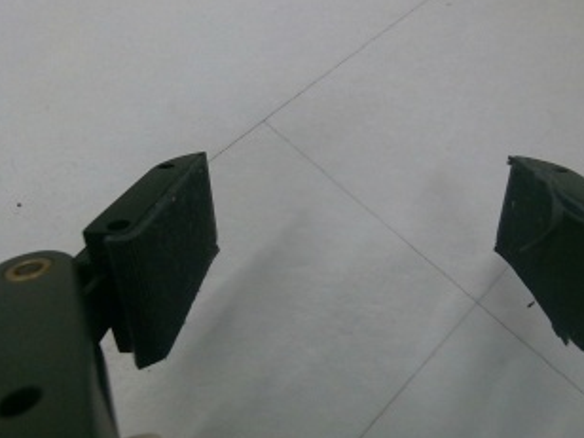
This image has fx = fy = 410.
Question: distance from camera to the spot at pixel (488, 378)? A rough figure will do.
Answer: The spot at pixel (488, 378) sits about 10 centimeters away.

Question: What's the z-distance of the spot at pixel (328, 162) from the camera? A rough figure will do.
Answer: 14 centimeters or so.

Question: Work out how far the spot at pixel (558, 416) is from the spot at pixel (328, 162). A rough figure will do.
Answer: They're about 10 centimeters apart.

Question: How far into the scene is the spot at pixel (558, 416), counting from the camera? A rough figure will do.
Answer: Somewhere near 10 centimeters.

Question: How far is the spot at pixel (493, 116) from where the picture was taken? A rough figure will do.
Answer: I'd say 14 centimeters.

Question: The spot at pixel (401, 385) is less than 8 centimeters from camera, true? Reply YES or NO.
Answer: NO

